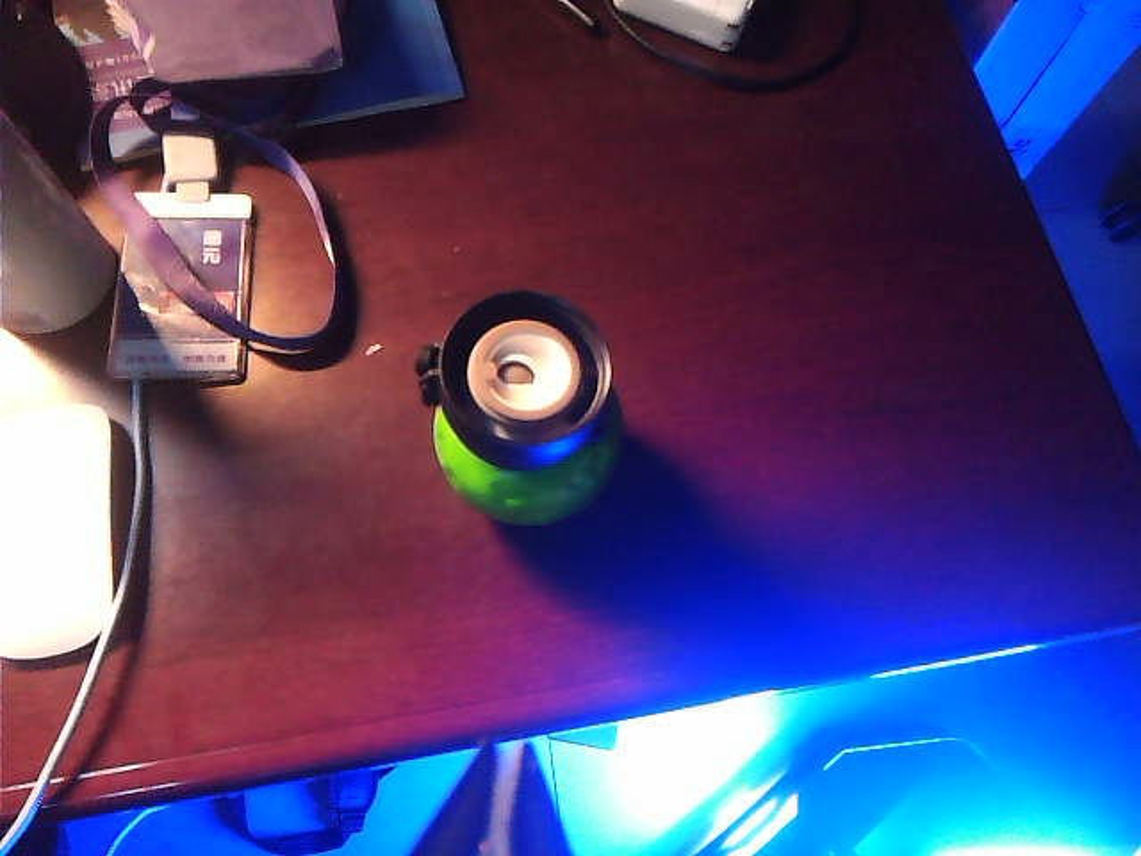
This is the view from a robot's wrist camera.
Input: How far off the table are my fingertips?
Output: 27 centimeters
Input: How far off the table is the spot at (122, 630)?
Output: 0 centimeters
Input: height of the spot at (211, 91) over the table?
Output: 2 centimeters
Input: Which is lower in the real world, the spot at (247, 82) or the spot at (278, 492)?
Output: the spot at (278, 492)
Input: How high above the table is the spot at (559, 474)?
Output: 7 centimeters
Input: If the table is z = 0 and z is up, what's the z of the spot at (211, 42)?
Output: 5 centimeters
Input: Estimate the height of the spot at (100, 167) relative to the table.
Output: 2 centimeters
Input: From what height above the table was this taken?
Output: 37 centimeters
